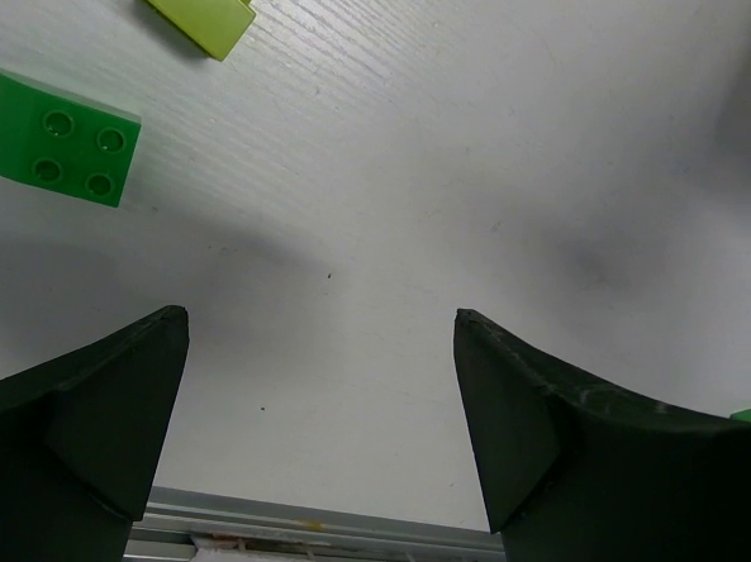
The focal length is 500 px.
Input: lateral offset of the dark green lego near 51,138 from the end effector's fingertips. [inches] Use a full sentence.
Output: To be in line with the dark green lego near 51,138, the fingertips should slide 3.5 in left.
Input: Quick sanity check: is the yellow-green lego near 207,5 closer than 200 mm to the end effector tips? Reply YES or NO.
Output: YES
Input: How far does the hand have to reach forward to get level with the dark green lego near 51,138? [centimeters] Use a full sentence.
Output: Depth-wise, along the approach, the dark green lego near 51,138 lies in front of the fingers by 5.1 cm.
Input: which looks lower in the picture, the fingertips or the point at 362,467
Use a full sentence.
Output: In the picture, the point at 362,467 appears lower than the fingertips.
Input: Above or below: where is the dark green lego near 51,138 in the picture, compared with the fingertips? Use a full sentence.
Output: In the picture, the dark green lego near 51,138 is above the fingertips.
